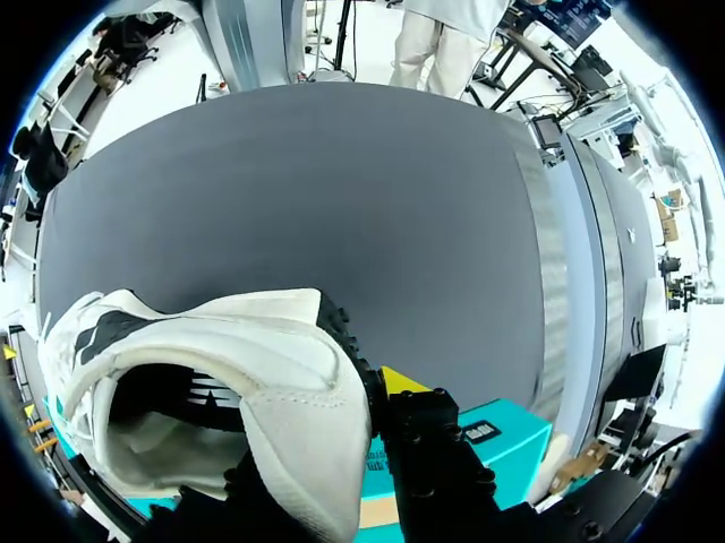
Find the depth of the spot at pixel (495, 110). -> About 116.4 cm.
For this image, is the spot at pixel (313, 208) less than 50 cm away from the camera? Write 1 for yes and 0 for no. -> 1
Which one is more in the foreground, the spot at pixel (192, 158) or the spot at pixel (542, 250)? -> The spot at pixel (192, 158).
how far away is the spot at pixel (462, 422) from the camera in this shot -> About 32.2 cm.
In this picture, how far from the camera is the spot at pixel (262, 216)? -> About 32.9 cm.
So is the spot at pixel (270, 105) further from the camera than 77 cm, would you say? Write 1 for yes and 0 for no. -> 0
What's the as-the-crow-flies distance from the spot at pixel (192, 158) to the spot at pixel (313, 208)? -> About 26.3 cm.
